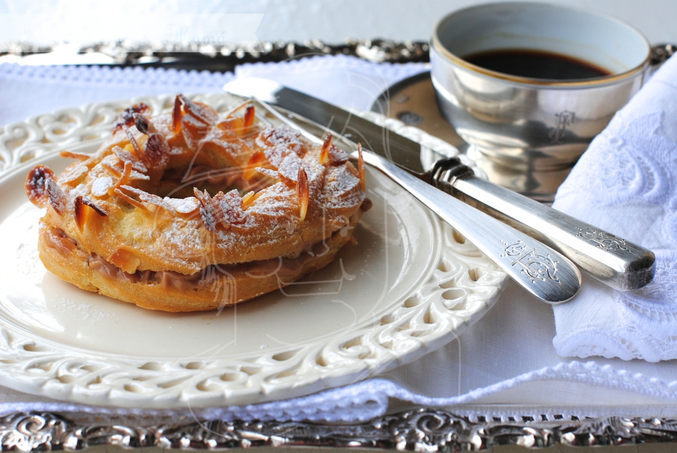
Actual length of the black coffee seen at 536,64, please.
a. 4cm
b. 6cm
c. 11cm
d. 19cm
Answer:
b. 6cm
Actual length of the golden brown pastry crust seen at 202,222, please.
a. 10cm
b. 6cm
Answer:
a. 10cm
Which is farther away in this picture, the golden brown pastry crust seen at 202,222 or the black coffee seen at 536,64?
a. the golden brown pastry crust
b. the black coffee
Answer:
b. the black coffee
